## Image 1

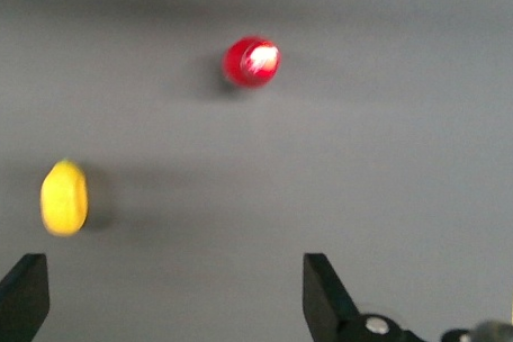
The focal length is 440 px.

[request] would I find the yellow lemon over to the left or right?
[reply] Left.
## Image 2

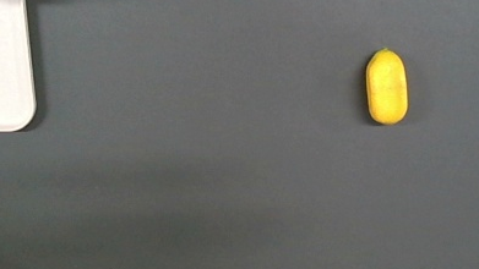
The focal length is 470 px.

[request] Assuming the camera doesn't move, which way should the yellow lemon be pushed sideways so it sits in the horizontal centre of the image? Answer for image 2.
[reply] Left.
